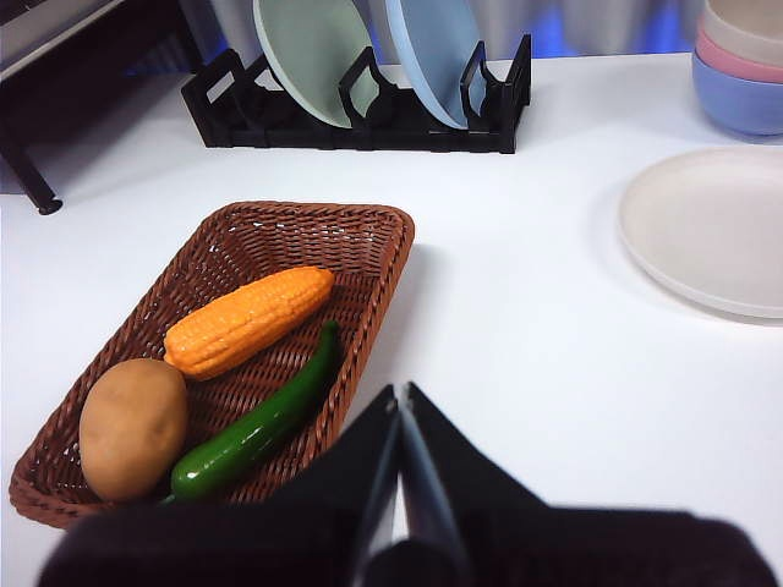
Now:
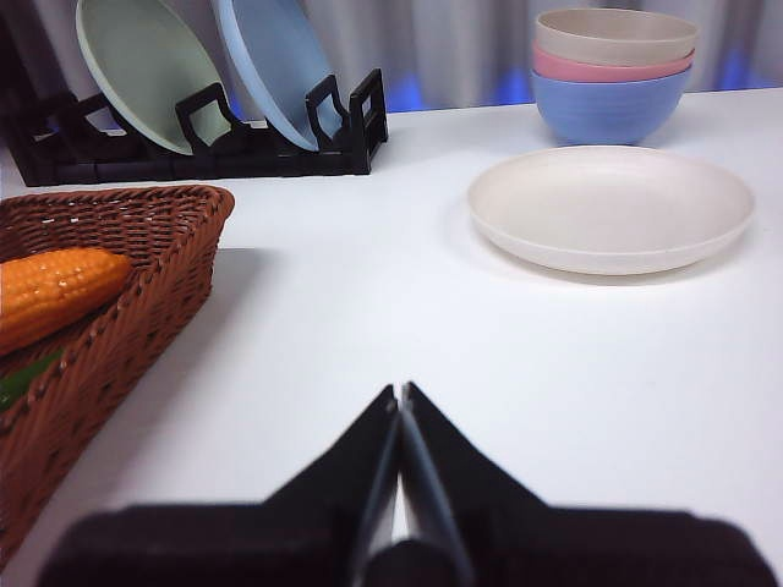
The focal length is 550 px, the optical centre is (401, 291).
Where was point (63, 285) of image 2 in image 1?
[293, 304]
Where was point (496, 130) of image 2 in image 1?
[644, 92]
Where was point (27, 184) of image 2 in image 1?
[206, 144]
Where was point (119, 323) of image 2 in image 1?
[357, 365]
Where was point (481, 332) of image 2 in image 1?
[625, 363]
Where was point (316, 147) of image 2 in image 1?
[465, 127]
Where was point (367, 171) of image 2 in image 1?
[513, 150]
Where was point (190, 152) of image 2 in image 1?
[348, 125]
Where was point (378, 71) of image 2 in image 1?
[528, 40]
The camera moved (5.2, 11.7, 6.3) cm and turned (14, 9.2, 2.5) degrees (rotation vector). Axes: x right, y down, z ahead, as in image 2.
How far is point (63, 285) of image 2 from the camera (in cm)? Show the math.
Same point in image 1: (293, 304)
Lens distortion: small
With the camera's turn undone = (293, 304) rotated by (-14, -9.2, -2.5) degrees = (195, 454)
Shift in y = 454 - 285 = 169 px
Pixels from centre = 454 - 291 = 163 px
Depth = (focal length * move down - pixels from centre * move ahead) / shift = (550 * 11.7 - 163 * 6.3) / 169 = (6435 - 1026.9) / 169 = 5408.1 / 169 = 32.0 cm
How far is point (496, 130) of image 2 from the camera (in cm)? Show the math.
Same point in image 1: (644, 92)
Lens distortion: small
With the camera's turn undone = (644, 92) rotated by (-14, -9.2, -2.5) degrees = (529, 233)
Shift in y = 233 - 130 = 103 px
Pixels from centre = 233 - 291 = -58 px
Depth = (focal length * move down - pixels from centre * move ahead) / shift = (550 * 11.7 - (-58) * 6.3) / 103 = (6435 - (-365.4)) / 103 = 6800.4 / 103 = 66.0 cm
